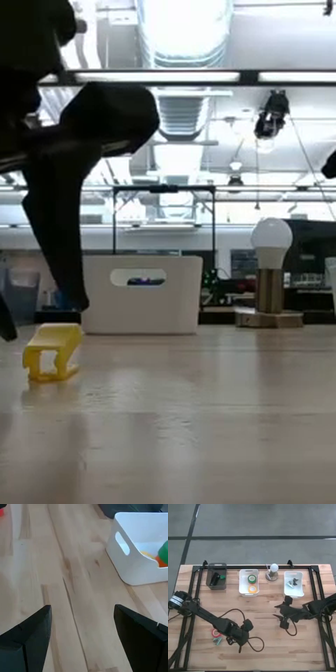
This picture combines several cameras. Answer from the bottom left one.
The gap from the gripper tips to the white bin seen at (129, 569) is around 205 millimeters.
